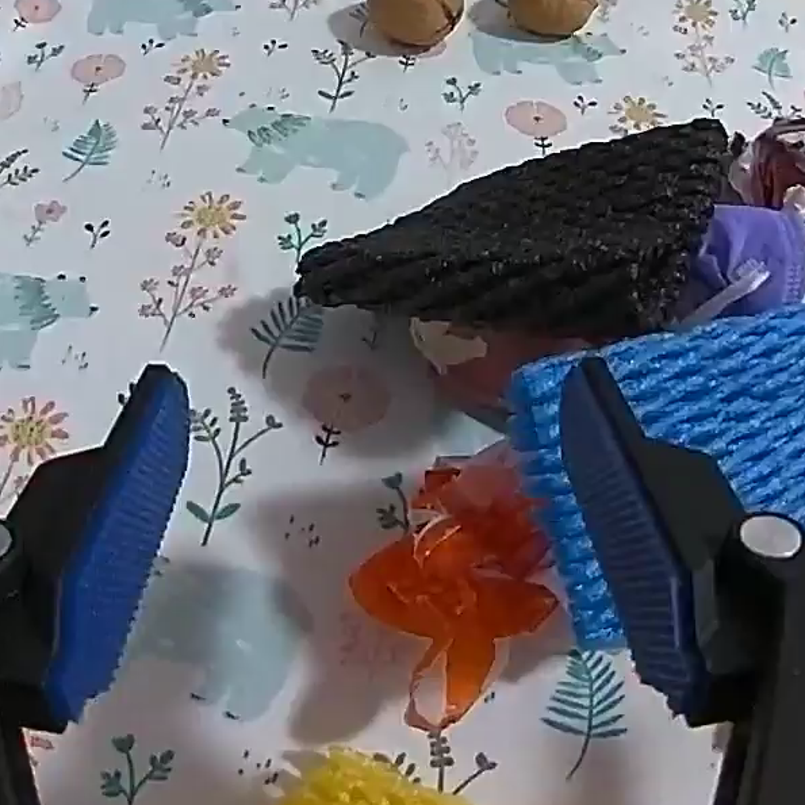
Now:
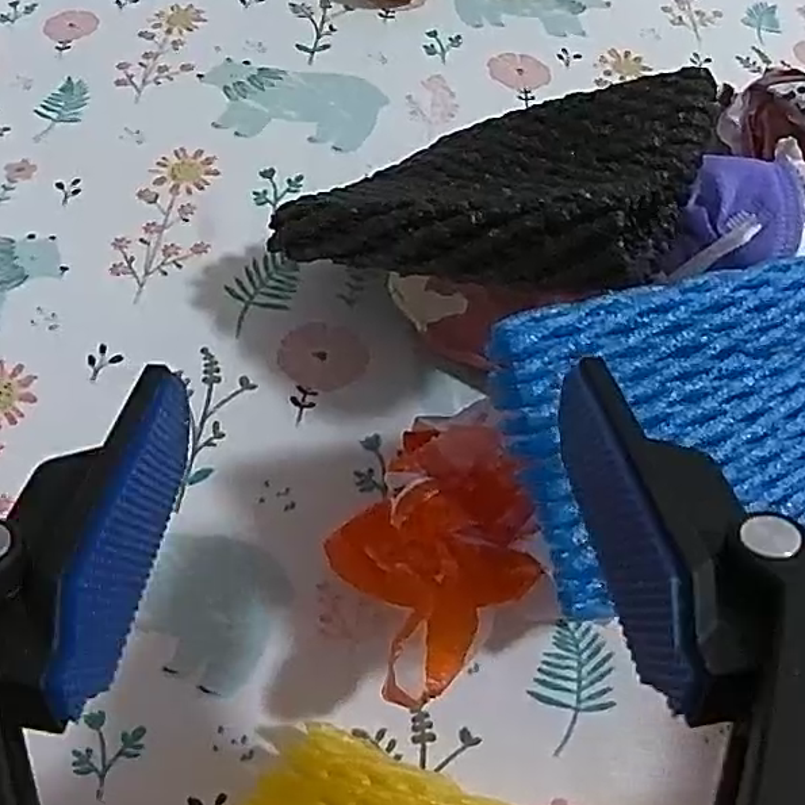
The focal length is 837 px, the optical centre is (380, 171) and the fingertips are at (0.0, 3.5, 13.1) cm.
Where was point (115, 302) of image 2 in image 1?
[144, 342]
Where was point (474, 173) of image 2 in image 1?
[493, 222]
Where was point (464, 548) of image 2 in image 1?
[483, 582]
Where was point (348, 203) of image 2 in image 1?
[372, 251]
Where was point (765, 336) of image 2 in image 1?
[770, 379]
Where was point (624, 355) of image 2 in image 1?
[637, 399]
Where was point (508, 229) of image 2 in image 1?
[526, 279]
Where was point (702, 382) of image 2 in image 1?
[711, 424]
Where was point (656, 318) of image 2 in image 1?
[667, 364]
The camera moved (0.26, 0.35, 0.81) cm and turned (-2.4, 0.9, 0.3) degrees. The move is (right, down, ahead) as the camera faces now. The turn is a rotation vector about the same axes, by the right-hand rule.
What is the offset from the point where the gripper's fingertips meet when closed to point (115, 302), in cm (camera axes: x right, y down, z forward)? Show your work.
In image 1: (144, 342)
Lens distortion: too large to triangulate
Depth by eye: about 22.3 cm
Right of the camera: about -7.4 cm
Down from the camera: about 3.6 cm
From the fingertips = (right, down, depth) - fingertips = (-7.4, 3.6, 22.3) - (0.0, 3.5, 13.1) = (-7.4, 0.1, 9.2) cm
Is that point where the fingertips would close? no
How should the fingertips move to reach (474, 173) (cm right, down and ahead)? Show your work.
In image 1: (493, 222)
Lens distortion: small
Without the rotation = (493, 222) rotated by (2.4, -0.9, -0.3) degrees = (480, 186)
Disparity in y = 186 - 173 = 13 px
Pixels from centre = 186 - 171 = 15 px
Depth = (focal length * move down - pixels from centre * move ahead) / disparity = (837 * 0.35 - 15 * 0.81) / 13 = (292.95 - 12.15) / 13 = 280.8 / 13 = 21.6 cm
Right of the camera = (x - centre x) * depth / focal length = (474 - 380) * 21.6 / 837 = 2.4 cm
Down from the camera = (y - centre y) * depth / focal length = (173 - 171) * 21.6 / 837 = 0.1 cm
From the fingertips = (right, down, depth) - fingertips = (2.4, 0.1, 21.6) - (0.0, 3.5, 13.1) = (2.4, -3.4, 8.5) cm
Is that point where the fingertips would close? no
